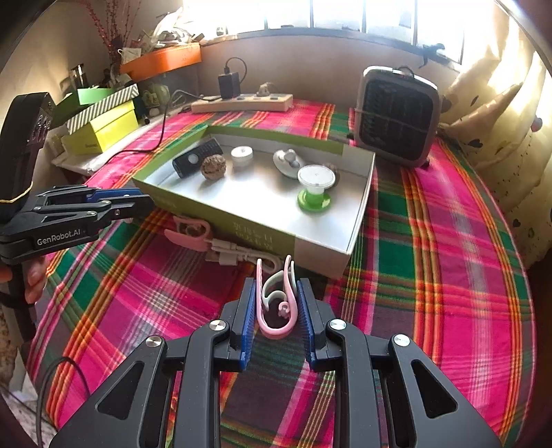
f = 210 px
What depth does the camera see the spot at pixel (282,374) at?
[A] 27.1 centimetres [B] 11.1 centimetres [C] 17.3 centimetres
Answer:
[B] 11.1 centimetres
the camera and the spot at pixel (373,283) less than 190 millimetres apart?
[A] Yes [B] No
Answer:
[A] Yes
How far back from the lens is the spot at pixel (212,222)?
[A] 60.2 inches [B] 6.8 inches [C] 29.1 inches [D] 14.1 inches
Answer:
[B] 6.8 inches
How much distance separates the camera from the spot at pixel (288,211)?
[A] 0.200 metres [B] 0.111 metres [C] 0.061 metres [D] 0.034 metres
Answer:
[A] 0.200 metres
